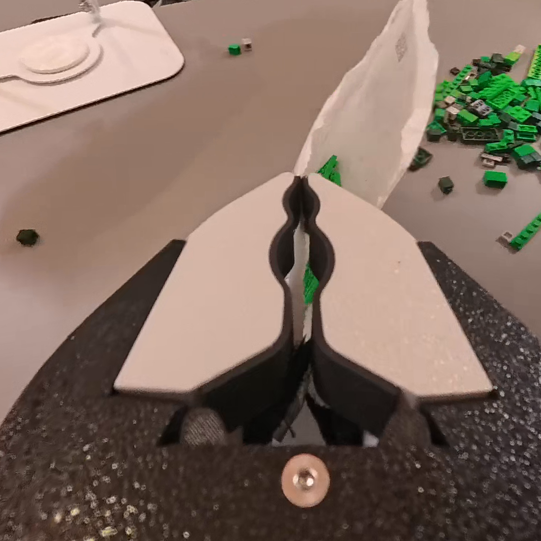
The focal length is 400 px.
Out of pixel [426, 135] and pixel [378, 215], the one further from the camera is pixel [426, 135].
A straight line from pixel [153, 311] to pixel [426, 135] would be 31.7 cm long.
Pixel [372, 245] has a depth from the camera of 9.3 cm.
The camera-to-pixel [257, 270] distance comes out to 8.8 cm.
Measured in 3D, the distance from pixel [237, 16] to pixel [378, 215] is 43.8 cm.
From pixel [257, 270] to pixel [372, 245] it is 2.8 cm.
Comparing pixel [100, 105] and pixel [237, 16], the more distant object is pixel [237, 16].
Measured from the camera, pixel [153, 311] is 8.2 cm away.
